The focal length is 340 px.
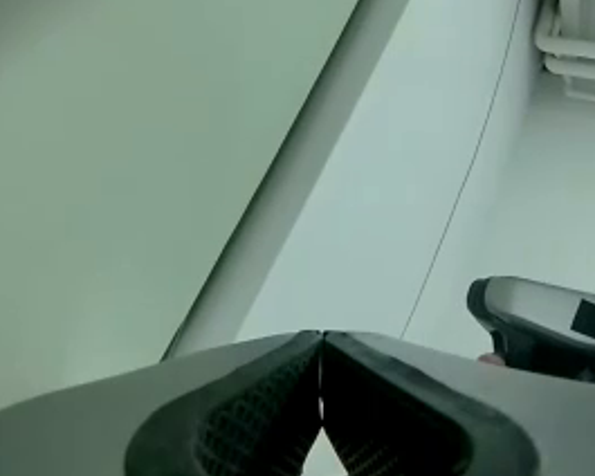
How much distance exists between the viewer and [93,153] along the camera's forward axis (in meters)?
0.395

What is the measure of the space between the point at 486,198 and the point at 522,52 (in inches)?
29.23

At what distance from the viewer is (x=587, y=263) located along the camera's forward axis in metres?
1.419

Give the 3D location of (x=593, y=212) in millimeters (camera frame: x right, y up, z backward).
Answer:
(1540, 67, -1429)

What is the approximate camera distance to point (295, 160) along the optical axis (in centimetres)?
63.2

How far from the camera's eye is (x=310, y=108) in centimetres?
63.9

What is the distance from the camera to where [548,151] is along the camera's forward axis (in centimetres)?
160.4

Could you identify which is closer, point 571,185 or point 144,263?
point 144,263

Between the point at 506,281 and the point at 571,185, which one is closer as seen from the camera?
the point at 506,281

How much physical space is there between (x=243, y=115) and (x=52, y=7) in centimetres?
32.7

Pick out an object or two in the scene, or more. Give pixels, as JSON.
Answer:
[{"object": "window", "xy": [23, 41]}]

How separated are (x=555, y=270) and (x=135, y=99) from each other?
192.0 centimetres

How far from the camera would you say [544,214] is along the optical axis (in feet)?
5.168

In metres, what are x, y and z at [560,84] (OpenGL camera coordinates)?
(1.612, 0.876, -1.595)

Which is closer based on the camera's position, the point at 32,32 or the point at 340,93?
the point at 32,32

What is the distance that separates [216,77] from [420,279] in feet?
3.345

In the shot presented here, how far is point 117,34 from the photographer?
348 mm

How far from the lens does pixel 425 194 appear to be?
94.5cm
